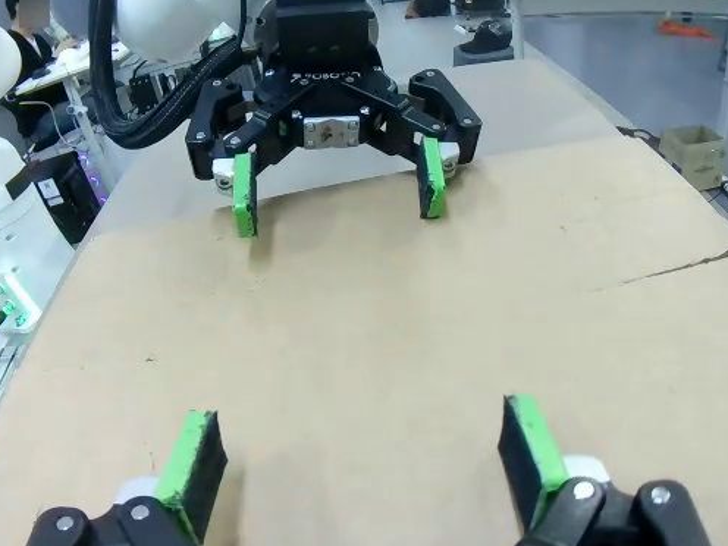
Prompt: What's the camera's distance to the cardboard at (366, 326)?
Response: It's about 0.195 m away.

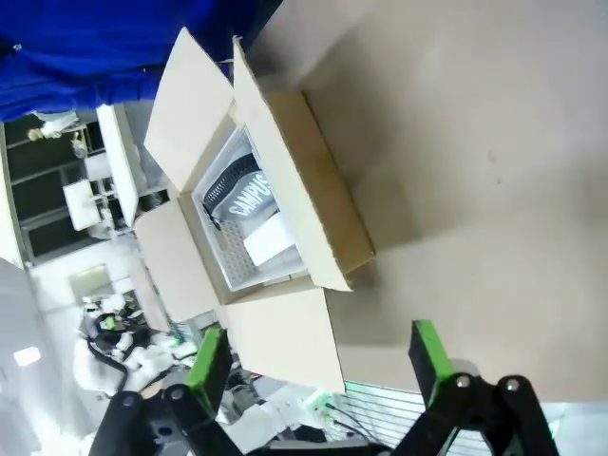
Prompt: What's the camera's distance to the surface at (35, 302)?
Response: It's about 4.693 m away.

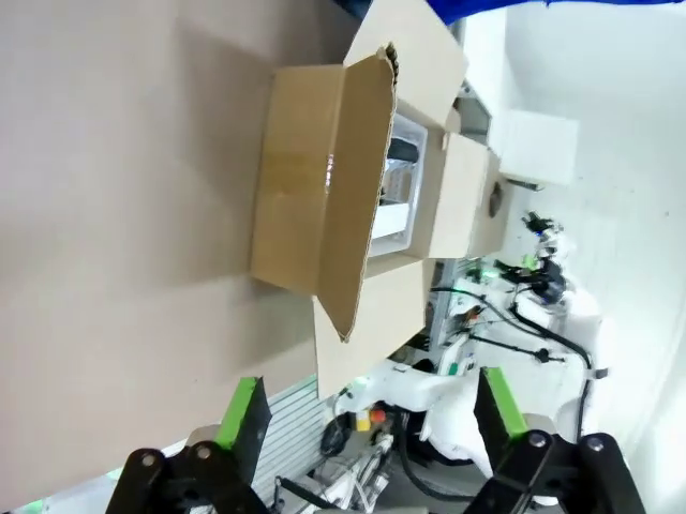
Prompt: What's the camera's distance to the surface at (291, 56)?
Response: It's about 0.431 m away.

